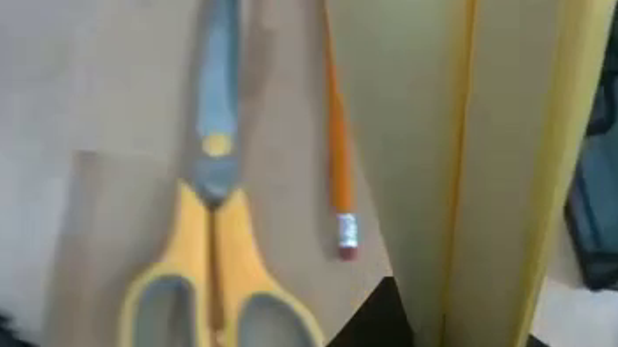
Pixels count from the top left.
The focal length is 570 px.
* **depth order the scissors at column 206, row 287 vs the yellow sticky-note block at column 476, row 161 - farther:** scissors
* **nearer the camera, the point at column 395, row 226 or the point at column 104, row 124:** point at column 395, row 226
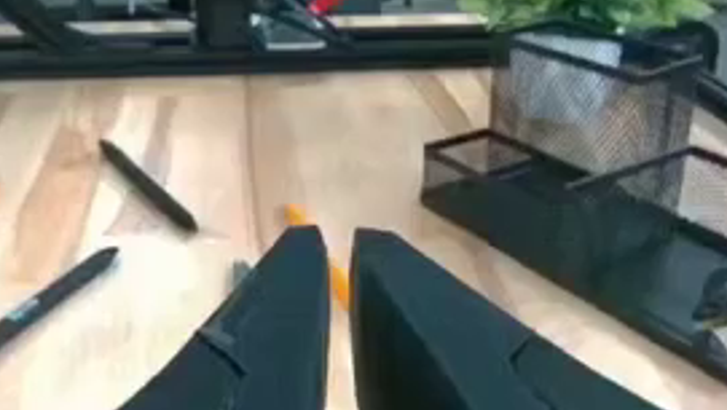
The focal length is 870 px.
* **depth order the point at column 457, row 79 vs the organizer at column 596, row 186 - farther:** point at column 457, row 79
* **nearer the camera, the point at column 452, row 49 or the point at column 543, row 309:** point at column 543, row 309
